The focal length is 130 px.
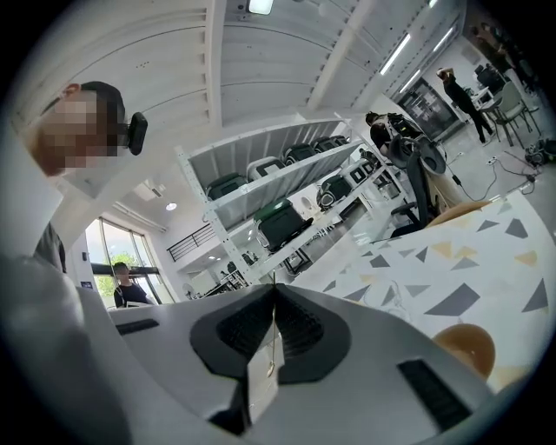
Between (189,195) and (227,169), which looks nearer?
(227,169)

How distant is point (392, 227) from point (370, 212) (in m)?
0.45

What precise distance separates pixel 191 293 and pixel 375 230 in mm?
6559

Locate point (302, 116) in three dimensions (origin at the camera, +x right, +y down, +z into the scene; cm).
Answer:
(44.6, -185.1, 198.6)

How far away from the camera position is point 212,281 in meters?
1.57

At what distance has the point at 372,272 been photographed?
43.9 centimetres

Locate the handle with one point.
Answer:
(270,368)

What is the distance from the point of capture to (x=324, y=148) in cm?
119.1

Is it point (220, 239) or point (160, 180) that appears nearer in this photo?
point (220, 239)

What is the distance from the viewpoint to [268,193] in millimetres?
1104

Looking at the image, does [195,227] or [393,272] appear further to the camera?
[195,227]

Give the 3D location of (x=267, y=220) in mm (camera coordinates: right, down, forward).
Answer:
(-66, 3, 803)

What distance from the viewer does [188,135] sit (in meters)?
1.40

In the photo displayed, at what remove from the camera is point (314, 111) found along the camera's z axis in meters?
2.25

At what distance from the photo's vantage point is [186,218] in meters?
5.75

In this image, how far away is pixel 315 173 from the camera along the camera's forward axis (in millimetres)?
1467

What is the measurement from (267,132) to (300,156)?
1.152 ft

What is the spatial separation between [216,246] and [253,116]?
578.4 centimetres
